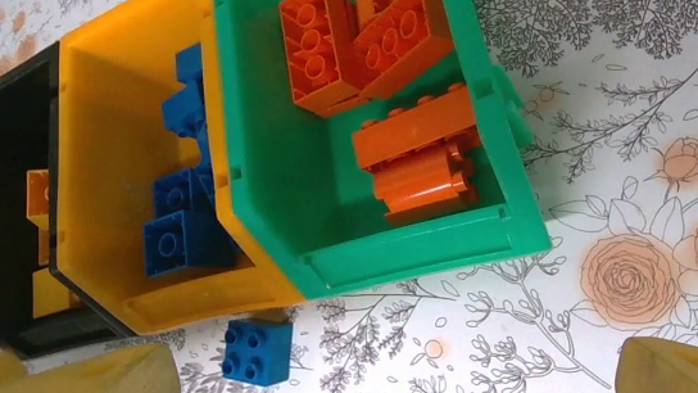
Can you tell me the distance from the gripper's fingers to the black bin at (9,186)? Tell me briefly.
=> The gap is 14.8in.
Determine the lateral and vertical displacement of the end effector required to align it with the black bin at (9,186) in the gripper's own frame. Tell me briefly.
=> Shift 10.6in to the left and 3.4in down.
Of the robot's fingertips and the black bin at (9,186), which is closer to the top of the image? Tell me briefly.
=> The black bin at (9,186) is nearer the top of the image than the robot's fingertips.
